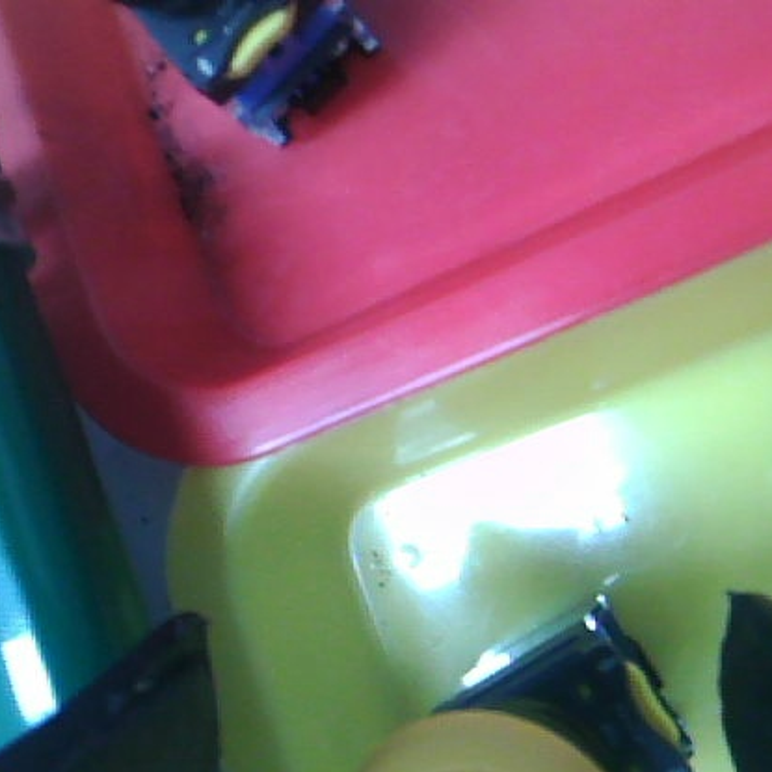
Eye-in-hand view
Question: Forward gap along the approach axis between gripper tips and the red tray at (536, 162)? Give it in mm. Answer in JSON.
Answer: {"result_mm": 91}

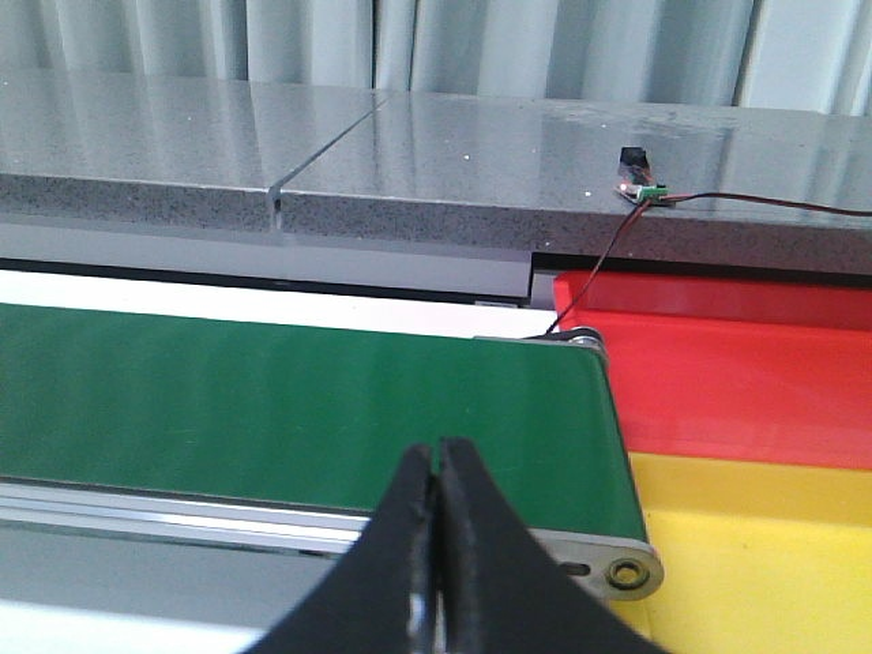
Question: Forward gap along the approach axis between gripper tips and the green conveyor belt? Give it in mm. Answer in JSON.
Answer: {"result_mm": 193}

